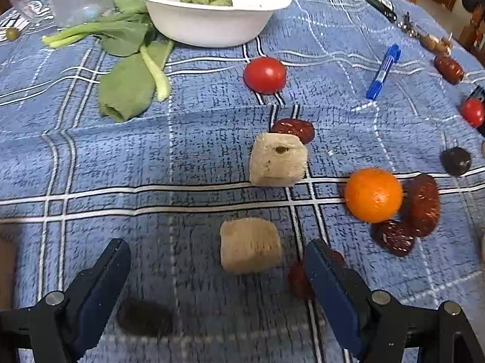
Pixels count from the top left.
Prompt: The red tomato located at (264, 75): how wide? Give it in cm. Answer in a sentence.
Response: The physical width of the red tomato located at (264, 75) comes out to 3.3 cm.

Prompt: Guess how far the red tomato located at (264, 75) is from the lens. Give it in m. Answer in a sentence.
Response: Relative to the camera, the red tomato located at (264, 75) sits at a depth of 0.190 m.

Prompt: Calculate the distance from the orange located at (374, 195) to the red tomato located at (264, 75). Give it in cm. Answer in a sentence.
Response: Taking depth into account, the orange located at (374, 195) and the red tomato located at (264, 75) are 11.5 cm apart.

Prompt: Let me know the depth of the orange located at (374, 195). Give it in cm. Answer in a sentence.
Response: The distance between the lens and the orange located at (374, 195) is 13.0 cm.

